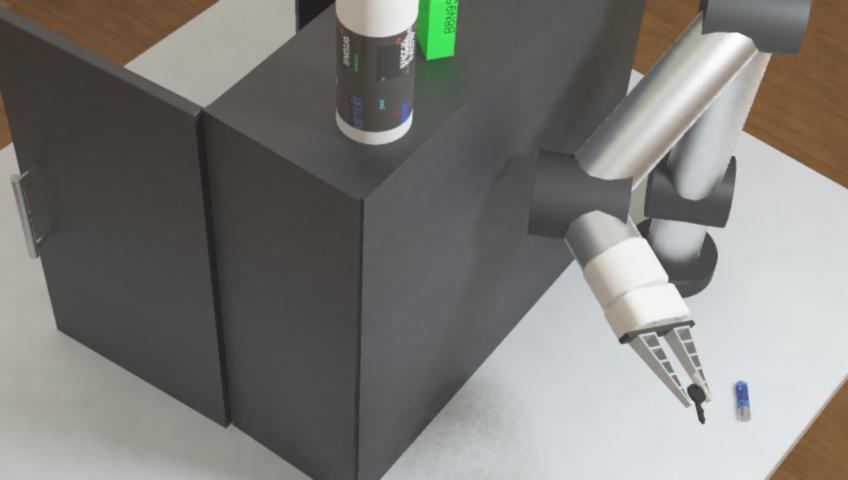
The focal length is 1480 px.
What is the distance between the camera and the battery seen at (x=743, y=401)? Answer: 6 feet.
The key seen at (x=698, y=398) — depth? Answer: 5 feet.
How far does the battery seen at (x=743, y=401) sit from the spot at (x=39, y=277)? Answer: 3 feet.
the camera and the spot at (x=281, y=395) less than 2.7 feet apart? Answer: No.
